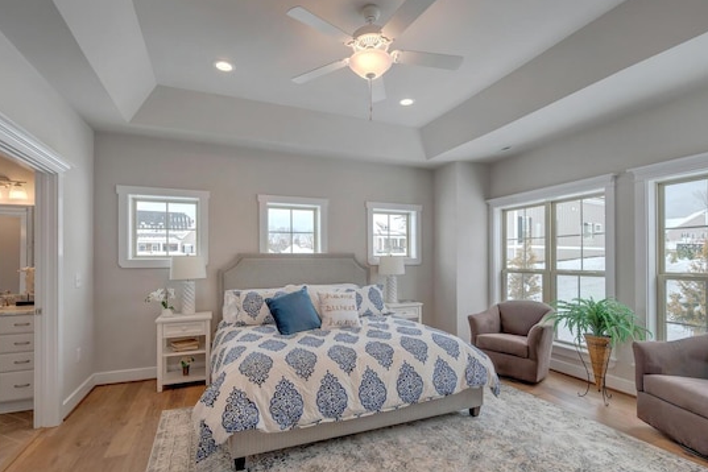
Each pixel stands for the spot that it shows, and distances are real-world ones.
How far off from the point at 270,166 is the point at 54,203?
7.54 ft

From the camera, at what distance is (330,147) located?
14.7ft

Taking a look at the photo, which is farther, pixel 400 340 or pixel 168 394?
pixel 168 394

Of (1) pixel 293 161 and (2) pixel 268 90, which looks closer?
(2) pixel 268 90

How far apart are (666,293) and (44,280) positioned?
555 centimetres

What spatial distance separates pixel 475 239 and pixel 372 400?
337cm

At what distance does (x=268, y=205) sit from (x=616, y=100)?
374 centimetres

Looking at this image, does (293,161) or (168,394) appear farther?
(293,161)

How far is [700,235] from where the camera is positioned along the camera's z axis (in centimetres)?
332

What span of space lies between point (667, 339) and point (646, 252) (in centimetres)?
84

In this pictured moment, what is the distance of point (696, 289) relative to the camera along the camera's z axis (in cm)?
332

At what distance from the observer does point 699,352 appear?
286 cm

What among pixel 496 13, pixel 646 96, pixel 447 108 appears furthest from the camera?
pixel 447 108

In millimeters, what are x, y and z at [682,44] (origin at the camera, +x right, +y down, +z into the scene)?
(2096, -1221, 2443)

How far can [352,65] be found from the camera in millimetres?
2463

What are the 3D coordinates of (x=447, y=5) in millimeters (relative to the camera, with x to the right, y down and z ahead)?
(630, -1555, 2551)

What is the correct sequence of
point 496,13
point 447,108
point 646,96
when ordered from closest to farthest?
1. point 496,13
2. point 646,96
3. point 447,108

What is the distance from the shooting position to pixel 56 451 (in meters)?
2.41

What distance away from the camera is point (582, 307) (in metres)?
3.61

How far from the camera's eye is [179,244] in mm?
4250

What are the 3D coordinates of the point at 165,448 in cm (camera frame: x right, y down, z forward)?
(-135, 152, 246)

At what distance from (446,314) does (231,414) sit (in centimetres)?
379

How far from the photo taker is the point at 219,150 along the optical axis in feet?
14.4
